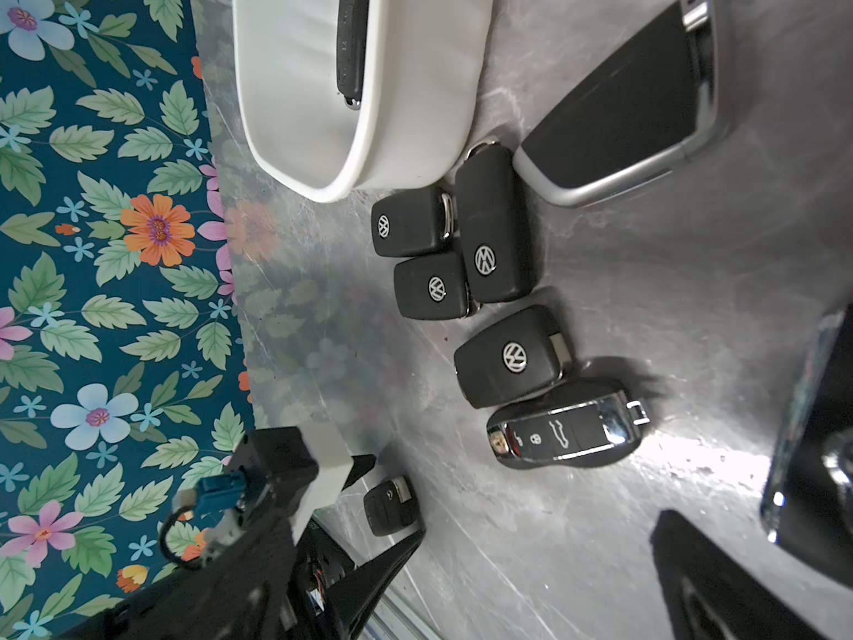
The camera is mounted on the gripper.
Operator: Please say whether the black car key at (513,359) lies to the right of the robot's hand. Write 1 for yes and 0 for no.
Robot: 1
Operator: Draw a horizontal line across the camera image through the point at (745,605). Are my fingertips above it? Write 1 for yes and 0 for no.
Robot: 1
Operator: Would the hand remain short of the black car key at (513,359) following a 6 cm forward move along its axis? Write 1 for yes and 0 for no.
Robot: 1
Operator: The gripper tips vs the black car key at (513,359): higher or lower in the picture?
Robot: lower
